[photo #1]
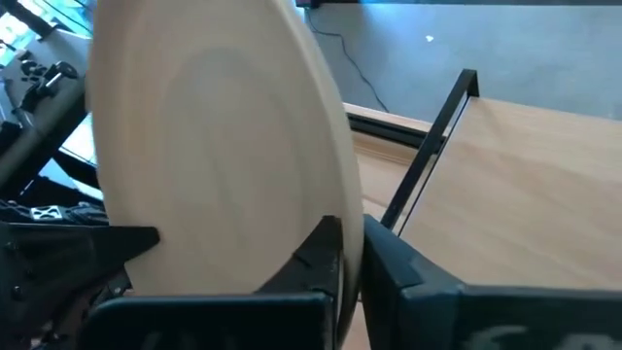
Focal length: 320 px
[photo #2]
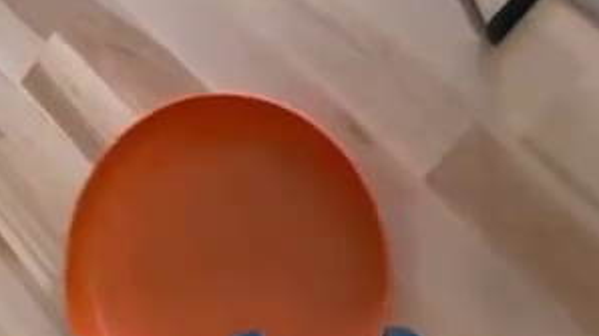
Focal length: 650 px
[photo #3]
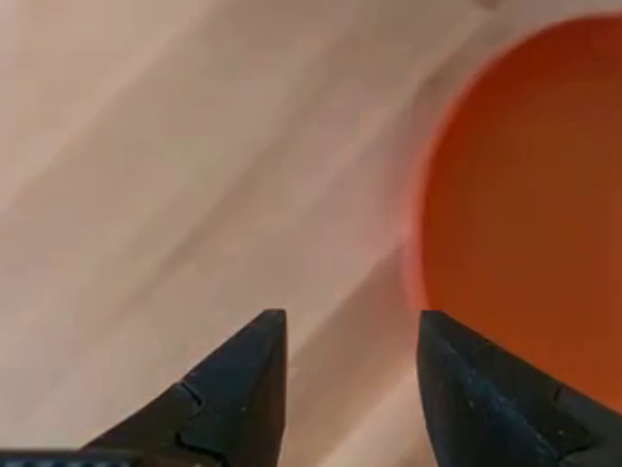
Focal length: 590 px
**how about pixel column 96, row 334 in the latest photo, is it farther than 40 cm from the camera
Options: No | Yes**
No

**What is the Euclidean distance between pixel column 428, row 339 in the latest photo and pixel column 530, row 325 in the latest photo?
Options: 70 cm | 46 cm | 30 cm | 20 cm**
20 cm

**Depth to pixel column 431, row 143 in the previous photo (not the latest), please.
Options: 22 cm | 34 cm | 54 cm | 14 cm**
34 cm

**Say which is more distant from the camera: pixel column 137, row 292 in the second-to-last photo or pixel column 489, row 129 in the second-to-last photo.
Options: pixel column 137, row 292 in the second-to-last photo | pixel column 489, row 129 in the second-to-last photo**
pixel column 137, row 292 in the second-to-last photo

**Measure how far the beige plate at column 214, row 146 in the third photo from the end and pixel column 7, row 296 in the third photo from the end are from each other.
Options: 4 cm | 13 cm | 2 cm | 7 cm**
13 cm

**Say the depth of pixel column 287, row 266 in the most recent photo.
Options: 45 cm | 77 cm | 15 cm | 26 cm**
26 cm

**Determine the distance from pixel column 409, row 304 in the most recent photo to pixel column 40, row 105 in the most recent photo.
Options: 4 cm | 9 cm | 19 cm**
19 cm

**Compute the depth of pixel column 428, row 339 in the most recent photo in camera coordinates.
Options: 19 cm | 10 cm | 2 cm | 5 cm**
10 cm

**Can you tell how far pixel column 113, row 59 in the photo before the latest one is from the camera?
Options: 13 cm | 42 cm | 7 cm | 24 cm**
42 cm

